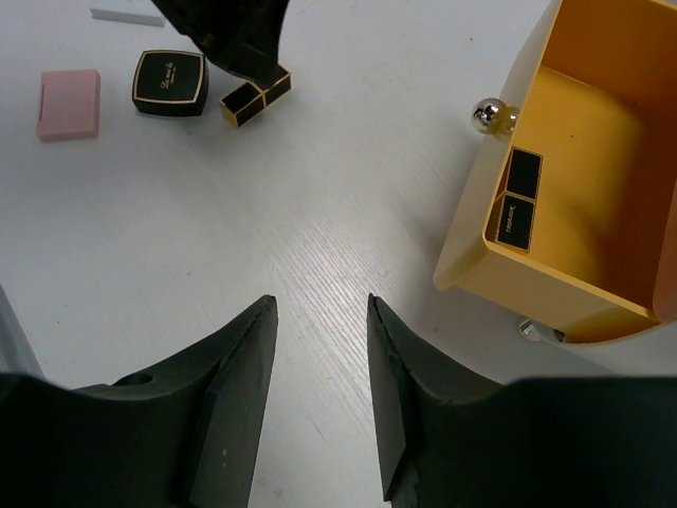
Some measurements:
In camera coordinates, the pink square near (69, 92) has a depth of 39.8cm.
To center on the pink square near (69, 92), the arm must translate left.
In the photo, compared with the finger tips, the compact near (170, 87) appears higher.
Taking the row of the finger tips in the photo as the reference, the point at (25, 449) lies below it.
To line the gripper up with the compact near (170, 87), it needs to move 15.8cm left.
